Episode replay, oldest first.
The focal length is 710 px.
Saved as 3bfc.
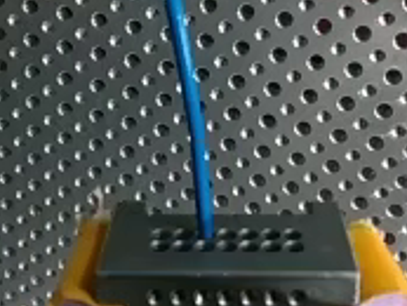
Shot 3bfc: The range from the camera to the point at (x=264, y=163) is 41 centimetres.
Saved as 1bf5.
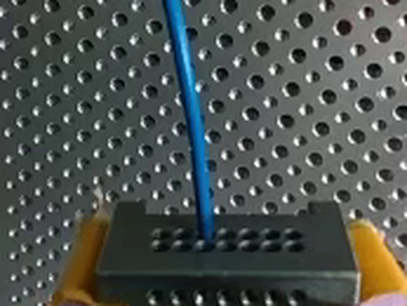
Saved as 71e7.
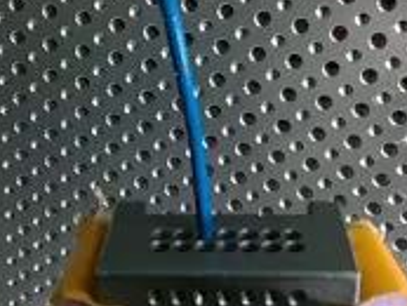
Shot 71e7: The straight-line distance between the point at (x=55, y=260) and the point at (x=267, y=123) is 19 centimetres.
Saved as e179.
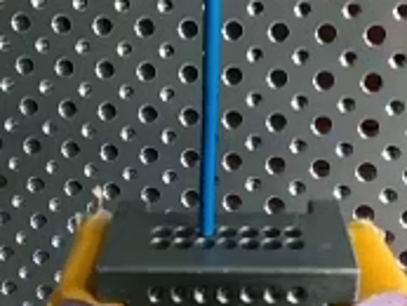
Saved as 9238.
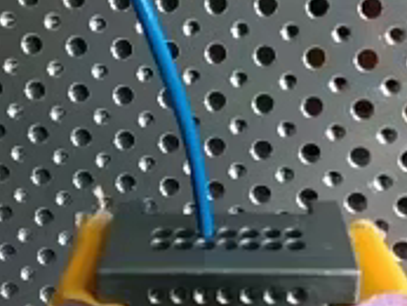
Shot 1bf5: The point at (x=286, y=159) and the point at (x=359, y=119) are 5 centimetres apart.
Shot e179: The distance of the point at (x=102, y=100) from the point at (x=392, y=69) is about 13 centimetres.
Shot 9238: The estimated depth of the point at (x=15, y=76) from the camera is 31 centimetres.
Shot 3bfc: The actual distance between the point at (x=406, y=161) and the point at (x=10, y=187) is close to 25 centimetres.
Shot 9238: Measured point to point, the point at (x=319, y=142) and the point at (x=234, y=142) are 4 centimetres apart.
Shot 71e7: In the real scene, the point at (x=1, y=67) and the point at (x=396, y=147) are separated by 24 centimetres, point to point.
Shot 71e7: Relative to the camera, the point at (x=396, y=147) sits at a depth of 39 centimetres.
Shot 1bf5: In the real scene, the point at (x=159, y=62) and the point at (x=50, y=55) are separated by 7 centimetres, point to point.
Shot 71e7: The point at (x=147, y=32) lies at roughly 39 centimetres from the camera.
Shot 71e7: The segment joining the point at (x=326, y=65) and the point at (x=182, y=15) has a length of 8 centimetres.
